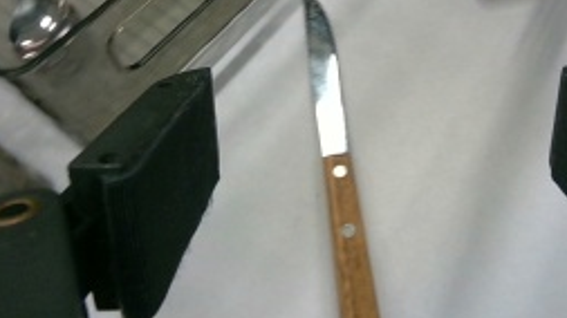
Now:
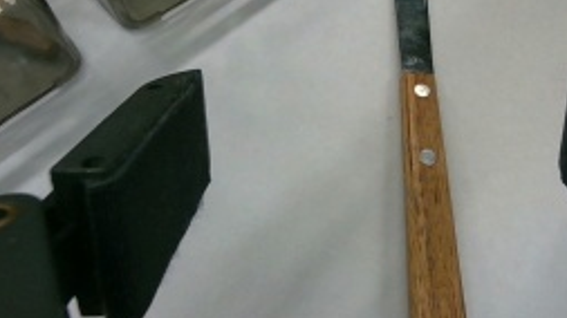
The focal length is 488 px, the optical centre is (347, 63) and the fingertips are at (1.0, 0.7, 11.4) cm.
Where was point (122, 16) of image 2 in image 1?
[78, 137]
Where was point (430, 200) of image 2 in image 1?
[352, 268]
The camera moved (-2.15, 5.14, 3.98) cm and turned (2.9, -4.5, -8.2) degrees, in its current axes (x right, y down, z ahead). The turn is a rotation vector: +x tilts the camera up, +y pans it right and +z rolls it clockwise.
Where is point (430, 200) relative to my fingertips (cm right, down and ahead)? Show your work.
Same point in image 1: (352, 268)
Lens distortion: small
With the camera's turn undone = (352, 268) rotated by (-2.9, 4.5, 8.2) degrees = (359, 299)
Parallax in y = 299 - 200 = 99 px
Pixels from centre = 299 - 63 = 236 px
Depth = (focal length * move down - pixels from centre * move ahead) / parallax = (488 * 5.14 - 236 * 3.98) / 99 = (2508.32 - 939.28) / 99 = 1569.04 / 99 = 15.8 cm
Right of the camera = (x - centre x) * depth / focal length = (430 - 347) * 15.8 / 488 = 2.7 cm
Down from the camera = (y - centre y) * depth / focal length = (200 - 63) * 15.8 / 488 = 4.4 cm
From the fingertips = (right, down, depth) - fingertips = (2.7, 4.4, 15.8) - (1.0, 0.7, 11.4) = (1.7, 3.7, 4.4) cm
Would closing now pinch that exact spot? no
